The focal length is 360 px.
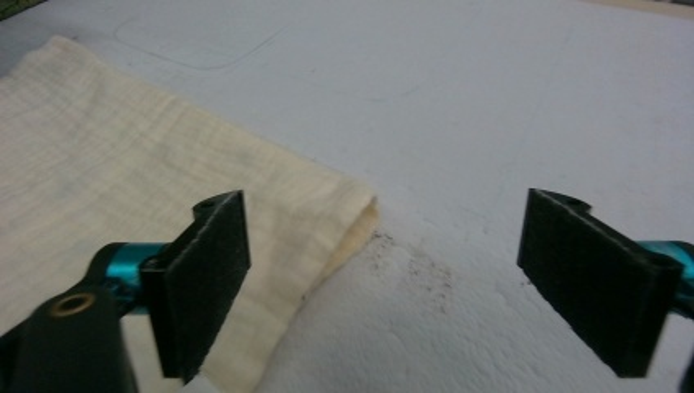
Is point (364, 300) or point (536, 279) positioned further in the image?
point (364, 300)

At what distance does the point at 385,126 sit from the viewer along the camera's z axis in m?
0.212

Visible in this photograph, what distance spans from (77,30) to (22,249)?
0.246 m

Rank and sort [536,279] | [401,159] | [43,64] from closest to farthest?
[536,279], [401,159], [43,64]

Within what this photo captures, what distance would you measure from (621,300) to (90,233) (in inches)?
8.33

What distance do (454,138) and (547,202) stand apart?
0.397ft

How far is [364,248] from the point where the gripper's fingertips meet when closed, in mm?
53

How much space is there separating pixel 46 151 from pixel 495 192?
0.868ft

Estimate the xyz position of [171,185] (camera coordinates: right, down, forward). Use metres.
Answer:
(-0.096, -0.006, 0.194)

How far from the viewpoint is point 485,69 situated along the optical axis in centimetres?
24.2

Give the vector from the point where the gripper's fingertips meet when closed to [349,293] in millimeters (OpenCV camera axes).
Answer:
(-8, 35, 37)

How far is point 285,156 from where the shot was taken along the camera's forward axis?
20.1cm

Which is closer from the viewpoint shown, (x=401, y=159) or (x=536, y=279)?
(x=536, y=279)

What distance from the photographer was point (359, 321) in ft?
0.465

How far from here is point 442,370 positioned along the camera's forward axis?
129 mm

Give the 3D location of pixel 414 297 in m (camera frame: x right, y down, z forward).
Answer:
(0.028, 0.042, 0.147)

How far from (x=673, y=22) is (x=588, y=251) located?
0.304 meters

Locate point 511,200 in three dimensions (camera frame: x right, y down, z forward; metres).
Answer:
(0.081, 0.002, 0.174)

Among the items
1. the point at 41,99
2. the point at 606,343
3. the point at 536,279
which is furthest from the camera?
the point at 41,99

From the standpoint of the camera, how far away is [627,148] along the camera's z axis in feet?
0.622

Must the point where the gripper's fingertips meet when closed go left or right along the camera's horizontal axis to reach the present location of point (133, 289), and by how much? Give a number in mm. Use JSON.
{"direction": "left", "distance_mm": 51}

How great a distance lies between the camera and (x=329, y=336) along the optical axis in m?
0.139

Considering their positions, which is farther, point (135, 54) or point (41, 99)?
point (135, 54)

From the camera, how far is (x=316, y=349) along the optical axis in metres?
0.136

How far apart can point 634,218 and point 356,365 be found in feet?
0.469

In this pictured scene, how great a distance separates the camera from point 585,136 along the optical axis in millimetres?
197

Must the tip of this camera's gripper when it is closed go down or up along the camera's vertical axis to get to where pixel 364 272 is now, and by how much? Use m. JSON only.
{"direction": "down", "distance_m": 0.027}
